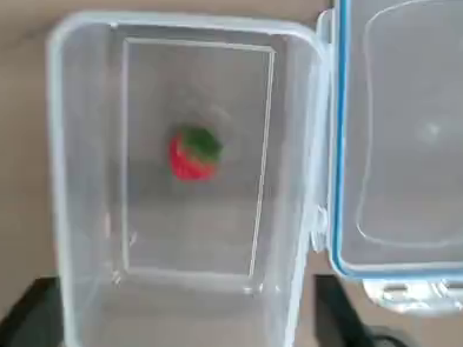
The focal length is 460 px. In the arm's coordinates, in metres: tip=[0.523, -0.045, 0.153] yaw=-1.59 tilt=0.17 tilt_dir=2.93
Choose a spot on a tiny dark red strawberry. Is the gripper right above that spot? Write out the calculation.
Tiny dark red strawberry: pixel (192, 152)
Where the gripper would land: (209, 151)
Gap right in the picture ≈ -0.010 m
Gap up in the picture ≈ 0.000 m
Picture right, in the arm's axes = (cos(yaw), sin(yaw)) = (cos(-1.59), sin(-1.59)) = (-0.019, -1.000)
Picture up, in the arm's axes = (-sin(yaw), cos(yaw)) = (1.000, -0.019)
Move = gap right × picture right + gap up × picture up = -0.010 × (-0.019, -1.000) + 0.000 × (1.000, -0.019) = (0.000, 0.010) m
Target = tip + move = (0.523, -0.045) + (0.000, 0.010) = (0.523, -0.035) m
Length of the move = √(0.000² + 0.010²) = 0.010 m
Lined up (within 0.02 m)? 0.010 < 0.02, so yes
